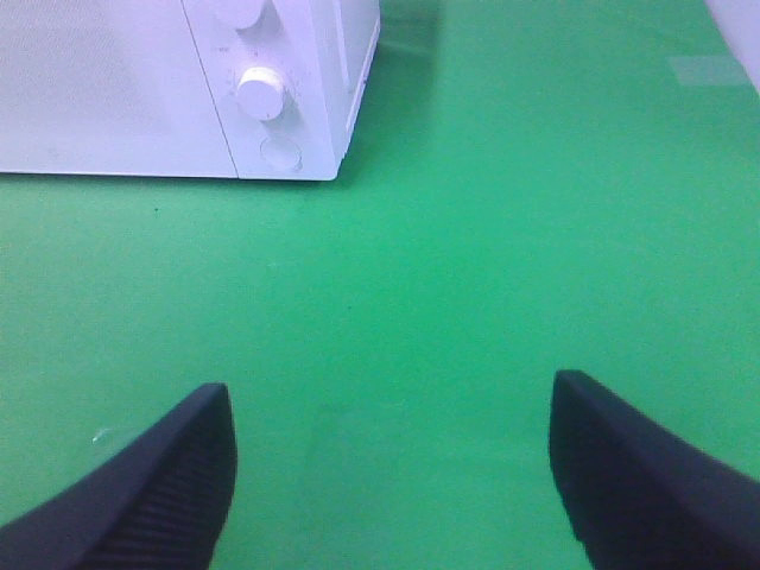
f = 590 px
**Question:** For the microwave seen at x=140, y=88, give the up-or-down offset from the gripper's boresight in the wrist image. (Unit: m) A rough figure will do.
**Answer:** 0.03 metres up

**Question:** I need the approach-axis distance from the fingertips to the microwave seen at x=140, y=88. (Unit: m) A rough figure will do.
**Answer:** 0.40 metres

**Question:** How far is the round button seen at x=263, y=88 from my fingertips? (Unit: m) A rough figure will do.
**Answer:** 0.37 metres

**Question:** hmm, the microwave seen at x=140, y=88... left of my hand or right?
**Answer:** Left

